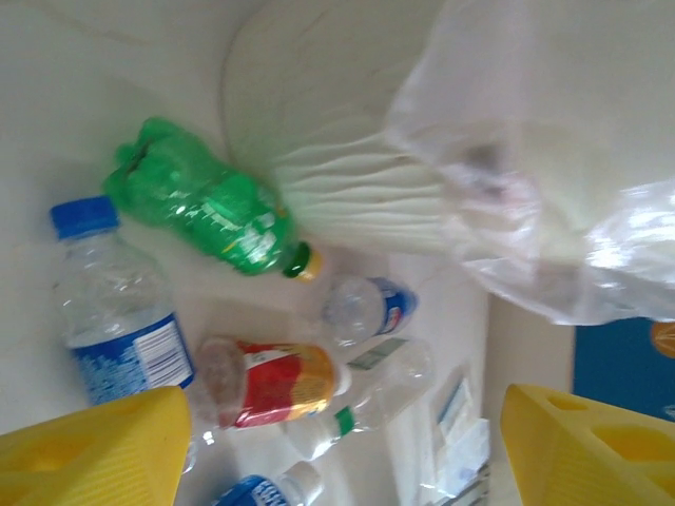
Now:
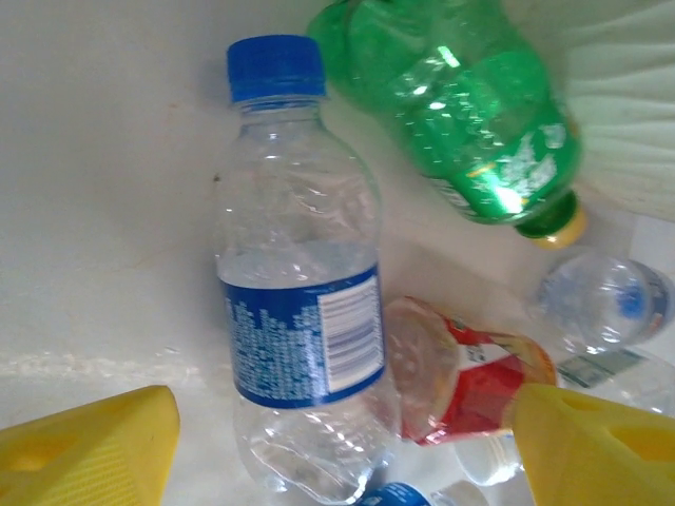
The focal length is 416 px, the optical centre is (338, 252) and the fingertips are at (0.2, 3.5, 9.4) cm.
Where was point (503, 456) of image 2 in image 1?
[319, 433]
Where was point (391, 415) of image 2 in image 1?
[210, 413]
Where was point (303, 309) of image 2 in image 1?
[126, 349]
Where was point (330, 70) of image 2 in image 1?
[122, 209]
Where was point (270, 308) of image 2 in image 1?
[105, 353]
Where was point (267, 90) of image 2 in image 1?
[80, 228]
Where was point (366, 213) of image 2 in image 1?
[157, 287]
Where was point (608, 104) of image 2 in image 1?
[301, 195]
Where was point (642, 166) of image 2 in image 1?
[338, 224]
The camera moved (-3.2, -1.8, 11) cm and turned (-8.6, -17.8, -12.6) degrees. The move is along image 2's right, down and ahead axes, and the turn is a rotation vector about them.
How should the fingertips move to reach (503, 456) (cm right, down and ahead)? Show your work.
Same point in image 1: (319, 433)
Lens distortion: small
With the camera's turn undone = (319, 433) rotated by (8.6, 17.8, 12.6) degrees = (416, 372)
Parallax in x = 416 − 503 = -87 px
Pixels from centre = 416 − 338 = 78 px
Depth = (focal length × move right − pixels from centre × move ahead) ÷ parallax = (416 × (-3.2) − 78 × 11) ÷ (-87) = (-1331.2 − 858) ÷ (-87) = -2189.2 ÷ (-87) = 25.2 cm
Right of the camera ≈ 10.1 cm
Down from the camera ≈ 12.5 cm
Offset = (right, down, depth) − fingertips = (10.1, 12.5, 25.2) − (0.2, 3.5, 9.4) = (9.9, 9.0, 15.8) cm
Would closing now pinch that exact spot? no
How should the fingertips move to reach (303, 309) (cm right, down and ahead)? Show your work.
Same point in image 1: (126, 349)
Lens distortion: small
With the camera's turn undone = (126, 349) rotated by (8.6, 17.8, 12.6) degrees = (265, 249)
Parallax in y = 249 − 309 = -60 px
Pixels from centre = 249 − 252 = -3 px
Depth = (focal length × move down − pixels from centre × move ahead) ÷ parallax = (416 × (-1.8) − (-3) × 11) ÷ (-60) = (-748.8 − (-33)) ÷ (-60) = -715.8 ÷ (-60) = 11.9 cm
Right of the camera = (x − centre x) × depth ÷ focal length = (303 − 338) × 11.9 ÷ 416 = -1.0 cm
Down from the camera = (y − centre y) × depth ÷ focal length = (309 − 252) × 11.9 ÷ 416 = 1.6 cm
Offset = (right, down, depth) − fingertips = (-1.0, 1.6, 11.9) − (0.2, 3.5, 9.4) = (-1.2, -1.9, 2.5) cm
Would closing now pinch that exact spot? no
